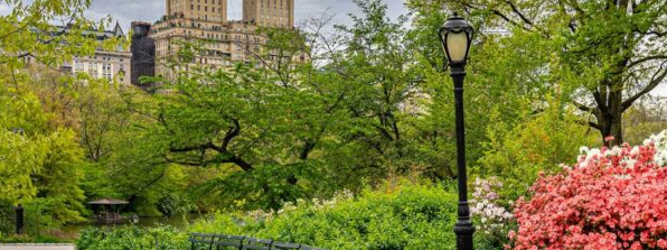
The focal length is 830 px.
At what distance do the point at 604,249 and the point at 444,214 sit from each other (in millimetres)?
7140

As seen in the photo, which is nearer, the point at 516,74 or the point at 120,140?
the point at 516,74

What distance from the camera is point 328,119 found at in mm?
27237

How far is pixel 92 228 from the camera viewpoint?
71.7ft

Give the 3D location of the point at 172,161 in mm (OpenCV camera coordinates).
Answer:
(-5196, 1191, 27634)

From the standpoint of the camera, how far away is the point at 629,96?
24.8 meters

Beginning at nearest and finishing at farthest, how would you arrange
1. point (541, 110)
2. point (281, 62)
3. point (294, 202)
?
point (541, 110)
point (294, 202)
point (281, 62)

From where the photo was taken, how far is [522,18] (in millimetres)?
24835

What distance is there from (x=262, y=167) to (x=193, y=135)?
245 cm

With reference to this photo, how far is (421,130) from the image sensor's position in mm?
26893

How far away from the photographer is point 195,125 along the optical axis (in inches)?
1049

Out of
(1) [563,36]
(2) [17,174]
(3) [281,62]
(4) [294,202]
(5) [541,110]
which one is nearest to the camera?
(2) [17,174]

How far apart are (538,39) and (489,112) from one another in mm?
4648

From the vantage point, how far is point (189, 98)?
27.6 meters

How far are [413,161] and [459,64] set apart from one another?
17475 mm

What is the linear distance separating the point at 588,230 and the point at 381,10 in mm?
24033

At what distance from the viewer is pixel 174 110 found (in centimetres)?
2650

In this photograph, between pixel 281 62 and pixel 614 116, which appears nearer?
pixel 614 116

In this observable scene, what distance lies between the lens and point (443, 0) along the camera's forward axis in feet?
82.8

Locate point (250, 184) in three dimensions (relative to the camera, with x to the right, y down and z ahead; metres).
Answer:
(-2.58, 1.85, 26.39)

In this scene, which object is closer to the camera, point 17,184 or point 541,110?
point 17,184

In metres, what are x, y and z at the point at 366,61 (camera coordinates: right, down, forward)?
(1.19, -2.27, 29.40)

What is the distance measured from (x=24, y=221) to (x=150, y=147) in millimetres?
13925
